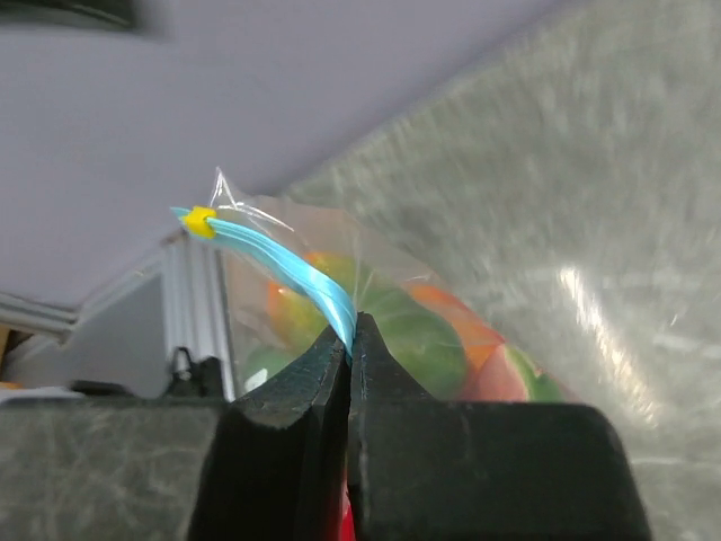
Prompt: Can you tell how far the spot at pixel (123, 90) is from the camera (m)?
Response: Approximately 0.412 m.

Prompt: what is distance of the spot at pixel (172, 486) to the camera
In m, please.
Response: Approximately 0.029 m.

Prompt: The spot at pixel (656, 461) and the spot at pixel (523, 183): distance (m)?
Response: It's about 0.232 m.

Prompt: How far away from the viewer does the spot at pixel (374, 49) sit (m)?
Response: Roughly 0.447 m from the viewpoint.

Prompt: Is the spot at pixel (656, 461) less than 0.1 m away from where the picture was taken?
Response: no

Prompt: Compute the depth of the spot at pixel (469, 25) in camera coordinates. In m, please.
Response: I'd say 0.454 m.

Prompt: Could you estimate how far the spot at pixel (174, 291) is from the camera (m)?
Response: About 0.564 m from the camera.

Prompt: distance camera the spot at pixel (523, 183)
In m, please.
Response: About 0.390 m from the camera.

